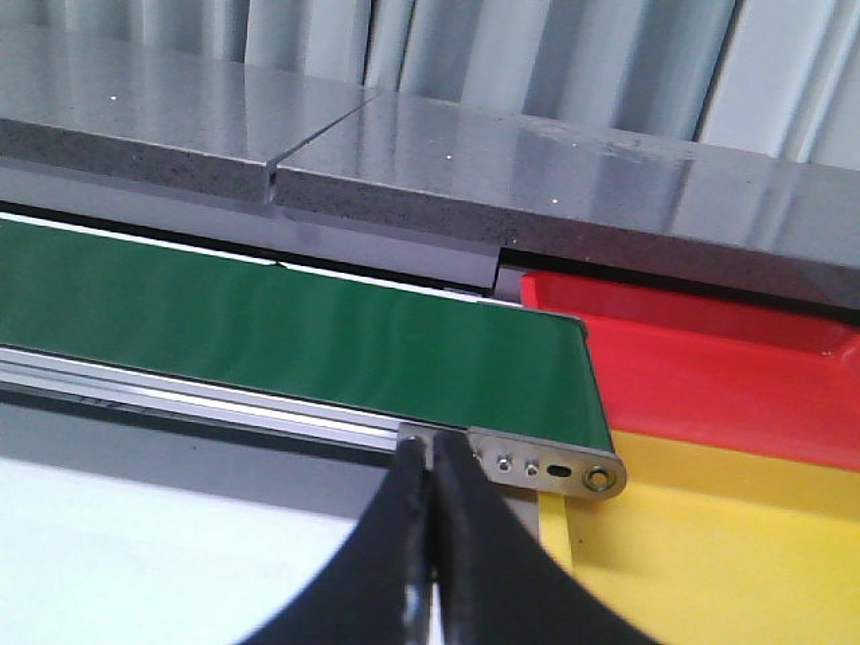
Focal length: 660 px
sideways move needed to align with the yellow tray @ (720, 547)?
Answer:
right 0.162 metres
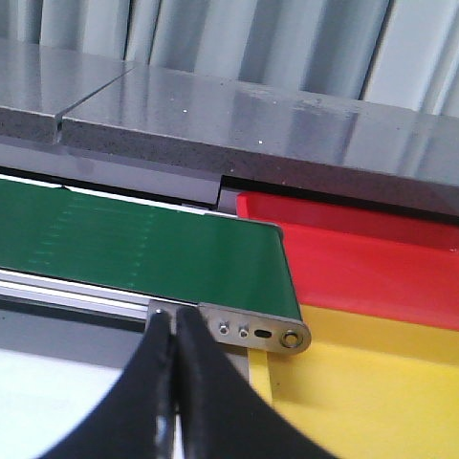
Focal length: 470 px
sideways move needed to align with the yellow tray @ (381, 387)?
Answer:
right 0.163 metres
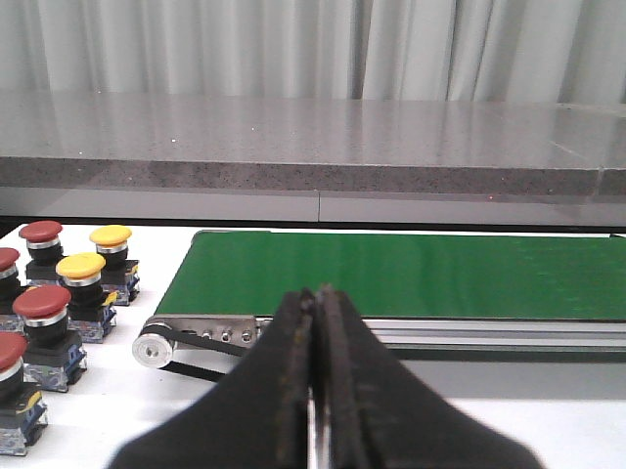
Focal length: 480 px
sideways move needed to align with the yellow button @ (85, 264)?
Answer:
left 0.190 metres
